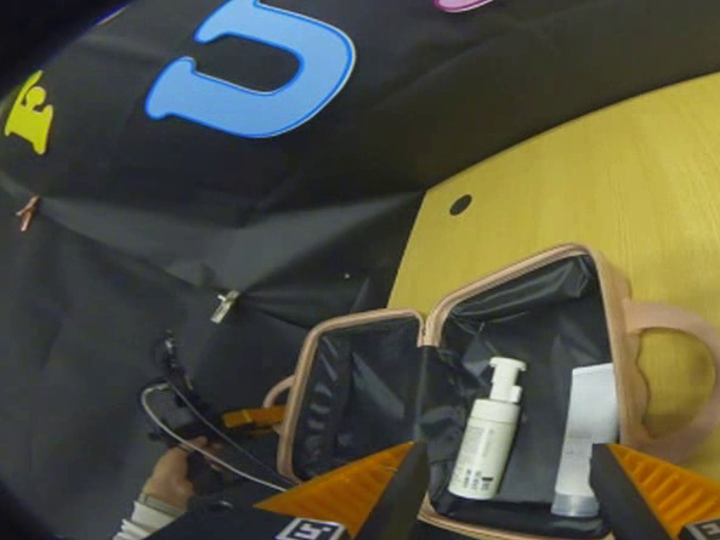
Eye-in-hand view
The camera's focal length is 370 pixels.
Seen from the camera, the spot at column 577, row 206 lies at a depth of 15 in.
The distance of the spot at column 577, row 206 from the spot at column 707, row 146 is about 8 in.
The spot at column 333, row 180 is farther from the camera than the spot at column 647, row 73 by 13 in.
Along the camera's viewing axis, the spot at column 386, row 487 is 4 in out.
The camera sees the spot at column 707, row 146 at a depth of 10 in.
